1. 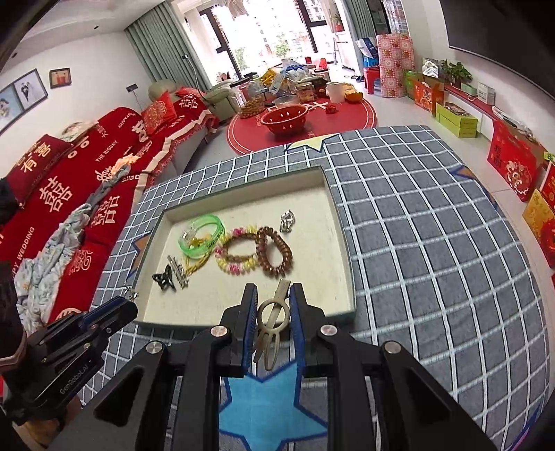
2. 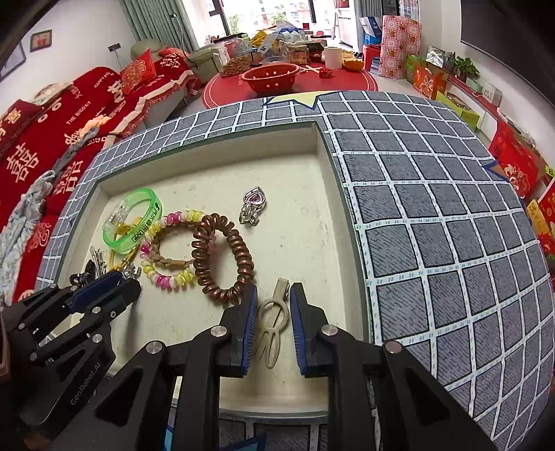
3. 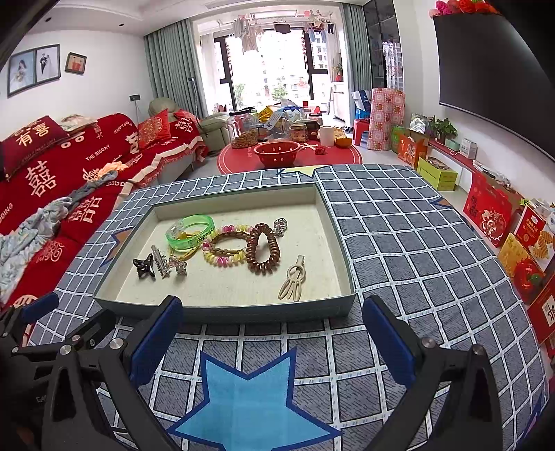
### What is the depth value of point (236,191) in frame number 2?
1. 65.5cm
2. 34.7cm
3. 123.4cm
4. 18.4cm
4.

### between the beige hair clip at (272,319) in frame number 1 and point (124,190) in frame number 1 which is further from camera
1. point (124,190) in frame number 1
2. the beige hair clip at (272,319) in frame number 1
1.

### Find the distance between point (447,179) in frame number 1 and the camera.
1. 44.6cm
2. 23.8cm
2.

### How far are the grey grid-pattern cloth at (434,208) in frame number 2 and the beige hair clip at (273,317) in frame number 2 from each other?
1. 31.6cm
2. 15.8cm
2.

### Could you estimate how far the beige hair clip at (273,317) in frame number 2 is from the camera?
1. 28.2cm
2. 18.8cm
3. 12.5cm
3.

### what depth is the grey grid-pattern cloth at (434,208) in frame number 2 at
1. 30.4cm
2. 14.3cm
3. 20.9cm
2.

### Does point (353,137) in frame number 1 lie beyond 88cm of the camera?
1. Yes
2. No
2.

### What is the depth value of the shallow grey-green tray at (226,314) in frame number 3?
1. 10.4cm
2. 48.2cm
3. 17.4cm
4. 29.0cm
3.

